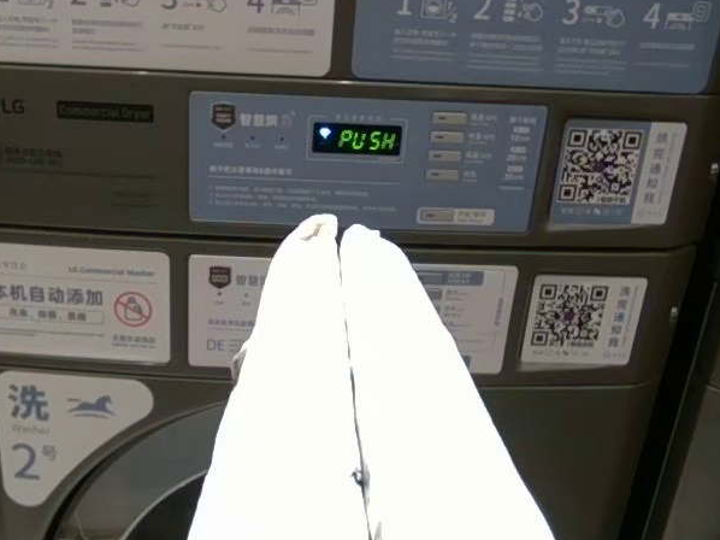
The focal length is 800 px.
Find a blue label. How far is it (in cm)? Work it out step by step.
Pixel: (476, 17)
Endpoints: (357, 10), (718, 30)
Apparent size = sqrt((718 - 357)^2 + (30 - 10)^2) = 362 px
Real size: about 28.0 cm
Depth = focal length * real size / apparent size = 800 * 28.0 / 362 = 61.9 cm
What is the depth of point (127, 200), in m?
0.649
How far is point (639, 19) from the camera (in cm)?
59.9
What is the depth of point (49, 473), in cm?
76.5
